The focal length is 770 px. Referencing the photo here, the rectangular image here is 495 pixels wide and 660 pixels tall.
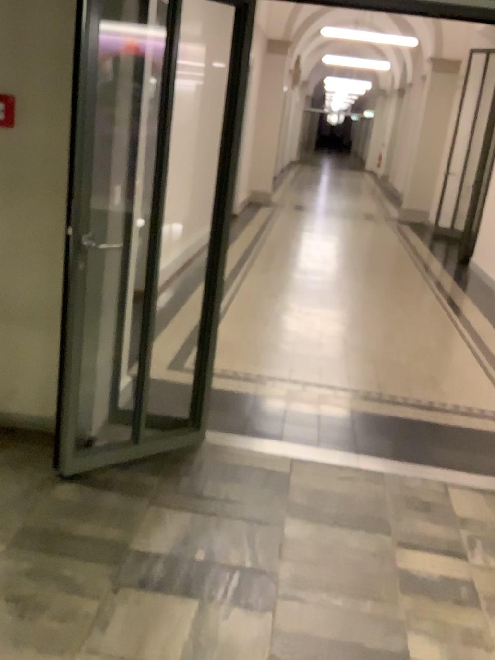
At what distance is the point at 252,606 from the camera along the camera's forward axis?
2.66 m

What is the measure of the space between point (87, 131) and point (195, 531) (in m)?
1.65

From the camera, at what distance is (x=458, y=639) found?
2633 mm

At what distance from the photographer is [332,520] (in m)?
3.31

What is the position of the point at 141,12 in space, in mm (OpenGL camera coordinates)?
(-468, 1396, -3445)

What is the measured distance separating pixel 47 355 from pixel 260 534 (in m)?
1.37

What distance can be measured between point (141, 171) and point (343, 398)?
191cm

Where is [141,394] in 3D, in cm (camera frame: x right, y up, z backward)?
(-50, -31, -363)

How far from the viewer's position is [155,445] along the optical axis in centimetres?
367

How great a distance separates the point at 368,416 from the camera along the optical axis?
14.9 ft

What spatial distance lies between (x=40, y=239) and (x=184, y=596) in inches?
70.1

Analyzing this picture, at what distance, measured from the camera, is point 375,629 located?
2.63 m

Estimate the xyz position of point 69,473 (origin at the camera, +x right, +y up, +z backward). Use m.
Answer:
(-0.78, -0.63, -3.36)

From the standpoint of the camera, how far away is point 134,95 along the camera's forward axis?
143 inches

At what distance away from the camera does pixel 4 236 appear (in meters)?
3.55

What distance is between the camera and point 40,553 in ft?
9.18

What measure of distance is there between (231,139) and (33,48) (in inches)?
37.0
